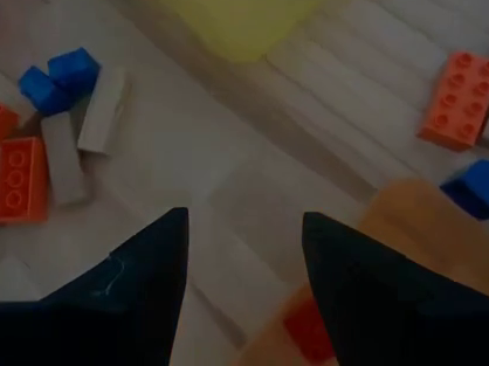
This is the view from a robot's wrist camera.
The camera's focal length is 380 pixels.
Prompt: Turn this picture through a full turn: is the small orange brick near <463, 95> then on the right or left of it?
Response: right

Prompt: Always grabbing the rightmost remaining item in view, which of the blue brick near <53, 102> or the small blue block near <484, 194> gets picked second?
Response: the blue brick

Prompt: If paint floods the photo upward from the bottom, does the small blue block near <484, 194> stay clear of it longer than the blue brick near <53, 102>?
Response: no

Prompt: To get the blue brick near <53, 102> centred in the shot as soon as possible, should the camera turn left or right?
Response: left

